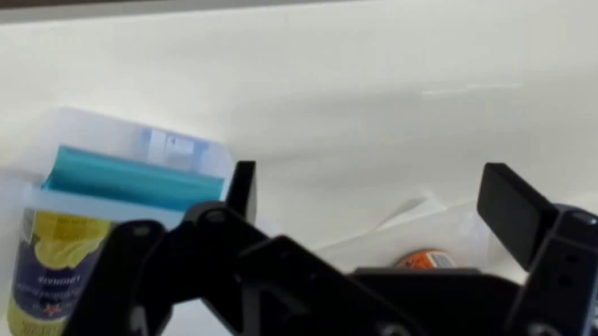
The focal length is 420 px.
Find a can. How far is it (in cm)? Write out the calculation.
Pixel: (428, 260)
Edge pixels: (397, 262), (451, 258)
Span in pixels = sqrt((451 - 397)^2 + (262 - 258)^2) = 54 px
Actual span ≈ 5.9 cm
Depth = focal length * actual span / span in pixels = 420 * 5.9 / 54 = 45.9 cm
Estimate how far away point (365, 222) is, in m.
0.417
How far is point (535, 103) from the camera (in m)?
0.389
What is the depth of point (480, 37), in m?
0.342
